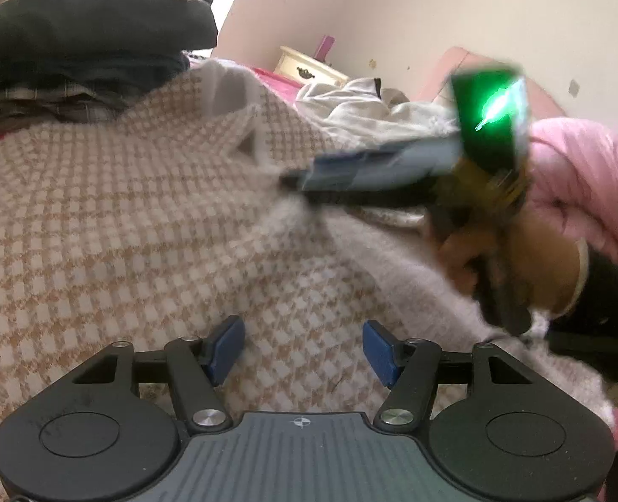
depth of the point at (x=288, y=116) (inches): 13.6
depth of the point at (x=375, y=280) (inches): 8.8
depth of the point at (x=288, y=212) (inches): 8.9
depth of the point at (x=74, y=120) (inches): 8.3
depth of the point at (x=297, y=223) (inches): 8.7
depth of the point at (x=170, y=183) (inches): 8.0
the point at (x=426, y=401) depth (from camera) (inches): 2.6
